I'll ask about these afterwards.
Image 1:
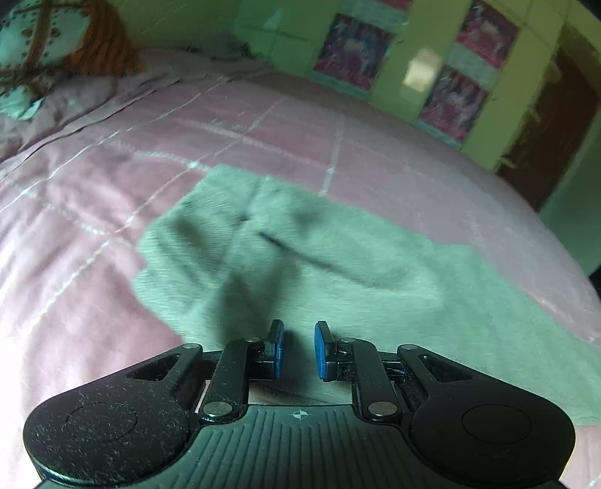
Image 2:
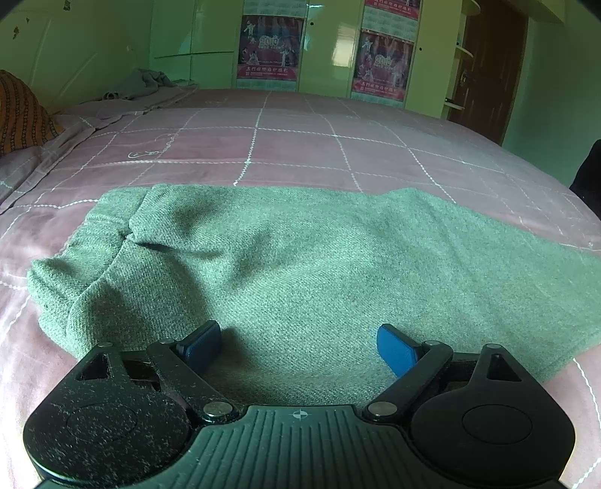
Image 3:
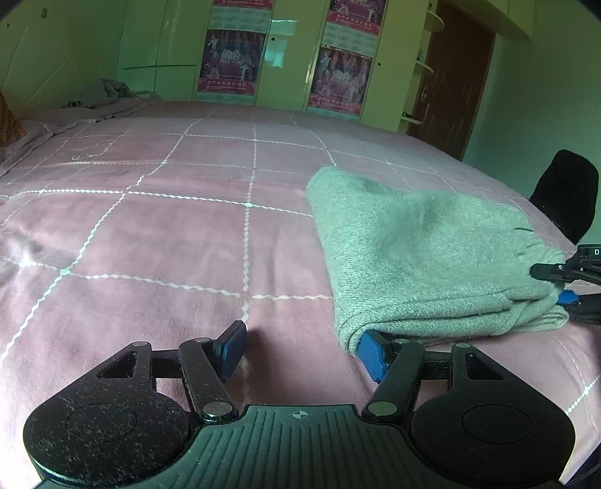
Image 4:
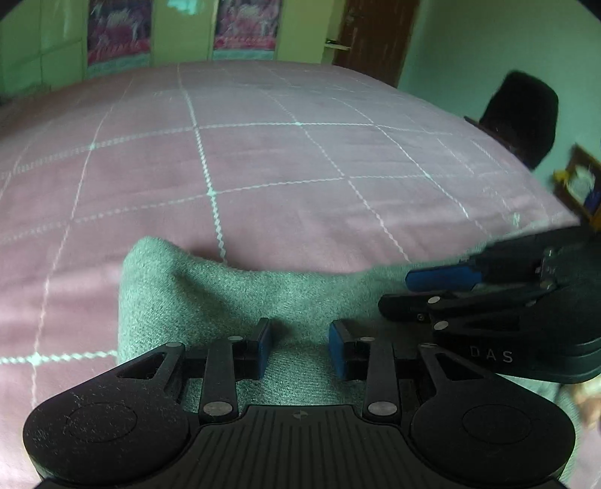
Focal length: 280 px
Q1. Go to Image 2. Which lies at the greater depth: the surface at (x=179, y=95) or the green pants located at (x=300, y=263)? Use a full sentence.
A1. Measured from the camera, the farther of the surface at (x=179, y=95) and the green pants located at (x=300, y=263) is the surface at (x=179, y=95).

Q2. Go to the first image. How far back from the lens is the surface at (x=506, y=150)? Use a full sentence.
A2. In camera coordinates, the surface at (x=506, y=150) has a depth of 158 cm.

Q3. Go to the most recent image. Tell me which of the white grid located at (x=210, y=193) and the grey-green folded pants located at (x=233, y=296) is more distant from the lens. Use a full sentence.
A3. Of the white grid located at (x=210, y=193) and the grey-green folded pants located at (x=233, y=296), the one with the larger depth is the white grid.

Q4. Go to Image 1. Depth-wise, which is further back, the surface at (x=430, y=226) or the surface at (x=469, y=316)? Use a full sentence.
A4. Seen from the camera, of the surface at (x=430, y=226) and the surface at (x=469, y=316) the further one is the surface at (x=430, y=226).

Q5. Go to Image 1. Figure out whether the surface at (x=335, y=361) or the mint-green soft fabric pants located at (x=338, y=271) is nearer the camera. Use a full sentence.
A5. Measured from the camera, the closer of the mint-green soft fabric pants located at (x=338, y=271) and the surface at (x=335, y=361) is the surface at (x=335, y=361).

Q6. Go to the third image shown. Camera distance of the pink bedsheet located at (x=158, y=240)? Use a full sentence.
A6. The distance from the camera to the pink bedsheet located at (x=158, y=240) is 21 cm.

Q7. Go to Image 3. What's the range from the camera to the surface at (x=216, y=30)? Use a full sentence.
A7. From where the picture was taken, the surface at (x=216, y=30) is about 130 cm away.

